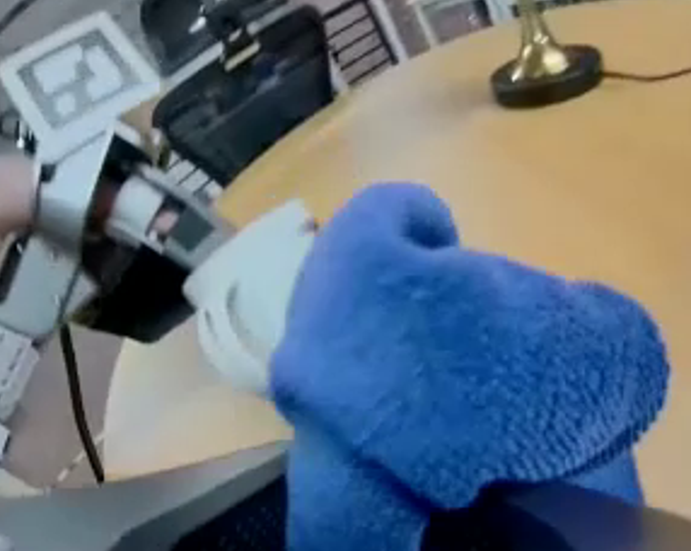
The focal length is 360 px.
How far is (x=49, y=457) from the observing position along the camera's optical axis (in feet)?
6.403

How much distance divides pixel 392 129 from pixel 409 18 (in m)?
3.698

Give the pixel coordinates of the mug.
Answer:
(225, 293)

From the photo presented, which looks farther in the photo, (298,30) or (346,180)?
(298,30)

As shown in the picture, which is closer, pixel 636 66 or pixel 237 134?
pixel 636 66

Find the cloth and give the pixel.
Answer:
[462,370]

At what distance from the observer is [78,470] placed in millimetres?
1691

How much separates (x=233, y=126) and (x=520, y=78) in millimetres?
756

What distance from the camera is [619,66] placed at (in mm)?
311

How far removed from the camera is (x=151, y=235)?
0.171 meters

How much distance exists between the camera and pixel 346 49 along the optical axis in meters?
3.551

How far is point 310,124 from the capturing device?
764mm

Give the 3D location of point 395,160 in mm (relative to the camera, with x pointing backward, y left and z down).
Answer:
(-411, -58, -134)

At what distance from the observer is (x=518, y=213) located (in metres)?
0.243

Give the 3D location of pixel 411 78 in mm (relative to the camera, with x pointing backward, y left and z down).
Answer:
(-645, -128, -382)

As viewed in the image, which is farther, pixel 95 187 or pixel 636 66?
pixel 636 66

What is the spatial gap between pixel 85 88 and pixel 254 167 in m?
0.611

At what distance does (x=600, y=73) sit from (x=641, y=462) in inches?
14.55

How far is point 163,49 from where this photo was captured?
0.669m
